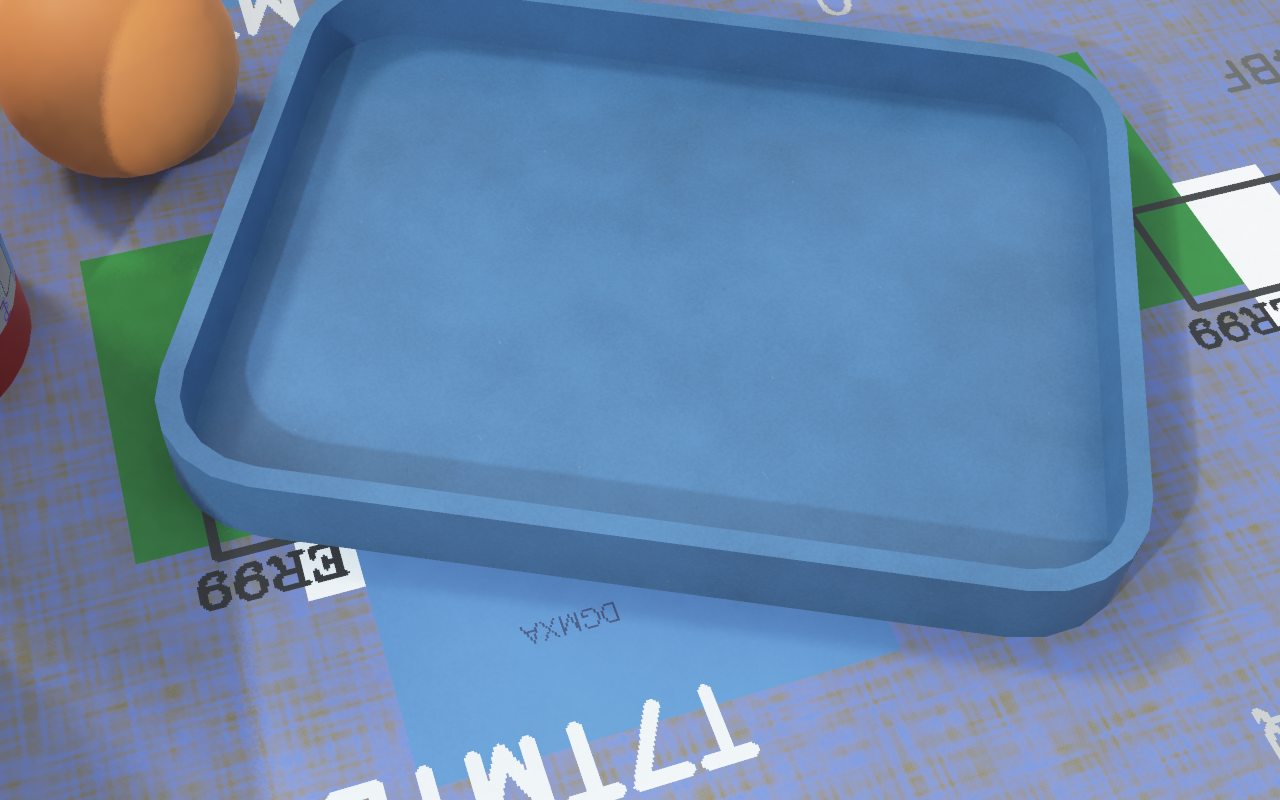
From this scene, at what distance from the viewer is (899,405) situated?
389 millimetres

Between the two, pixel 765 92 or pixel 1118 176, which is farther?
pixel 765 92

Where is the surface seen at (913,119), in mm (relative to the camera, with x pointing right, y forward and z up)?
(75, 448, 77)

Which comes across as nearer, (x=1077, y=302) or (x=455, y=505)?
(x=455, y=505)

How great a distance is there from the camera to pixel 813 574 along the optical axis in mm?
346

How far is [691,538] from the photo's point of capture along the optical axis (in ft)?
1.129

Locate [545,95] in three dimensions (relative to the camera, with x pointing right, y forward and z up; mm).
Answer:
(-26, 447, 83)

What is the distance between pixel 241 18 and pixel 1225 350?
0.282 meters

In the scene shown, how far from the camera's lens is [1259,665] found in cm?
35.4

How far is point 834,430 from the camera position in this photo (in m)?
0.383

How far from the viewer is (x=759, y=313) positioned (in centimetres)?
40.4

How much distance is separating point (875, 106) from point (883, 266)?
0.193 ft

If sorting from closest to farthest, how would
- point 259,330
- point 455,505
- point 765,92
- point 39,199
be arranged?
point 455,505 → point 259,330 → point 39,199 → point 765,92

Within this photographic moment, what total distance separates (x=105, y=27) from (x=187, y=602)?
0.451ft

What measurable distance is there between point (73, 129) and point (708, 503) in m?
0.176

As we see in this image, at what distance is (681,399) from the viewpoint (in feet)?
1.269

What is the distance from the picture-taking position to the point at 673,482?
373 mm

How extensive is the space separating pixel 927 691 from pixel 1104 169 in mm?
153

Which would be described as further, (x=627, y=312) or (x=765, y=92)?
(x=765, y=92)

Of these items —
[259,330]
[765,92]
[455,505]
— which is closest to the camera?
[455,505]

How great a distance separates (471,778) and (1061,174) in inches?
8.93

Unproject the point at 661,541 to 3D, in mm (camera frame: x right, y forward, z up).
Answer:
(4, 343, -30)

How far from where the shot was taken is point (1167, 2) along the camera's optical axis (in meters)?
0.487
